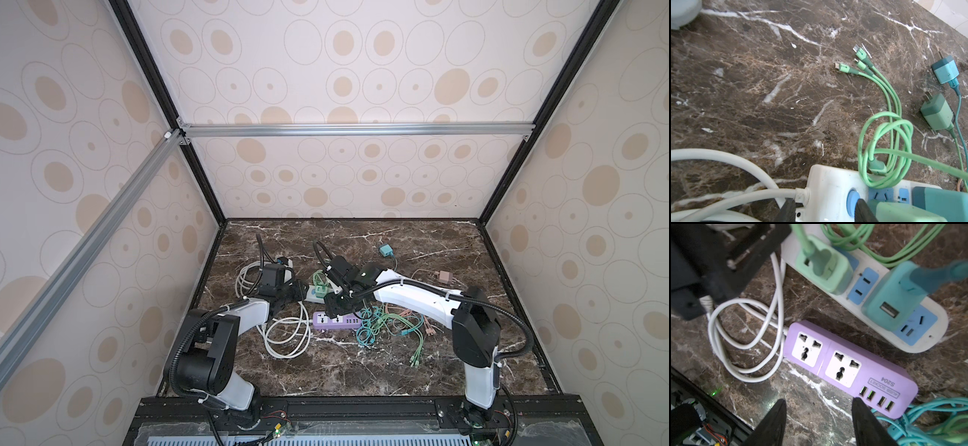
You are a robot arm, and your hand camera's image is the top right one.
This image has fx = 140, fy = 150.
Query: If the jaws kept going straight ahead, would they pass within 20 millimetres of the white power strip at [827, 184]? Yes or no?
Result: yes
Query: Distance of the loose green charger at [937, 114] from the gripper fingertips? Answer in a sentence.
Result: The Euclidean distance from the gripper fingertips to the loose green charger at [937, 114] is 24.2 centimetres.
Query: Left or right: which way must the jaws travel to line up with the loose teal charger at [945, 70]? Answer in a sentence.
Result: Aligning the TCP with the loose teal charger at [945, 70] requires a shift to the right.
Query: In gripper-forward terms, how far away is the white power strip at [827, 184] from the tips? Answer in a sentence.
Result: Along where the gripper points, the separation between its tips and the white power strip at [827, 184] is 2.4 centimetres.
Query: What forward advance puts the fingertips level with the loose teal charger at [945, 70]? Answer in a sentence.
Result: Only counting the approach direction, the loose teal charger at [945, 70] is forward of the fingertip plane by 24.1 centimetres.
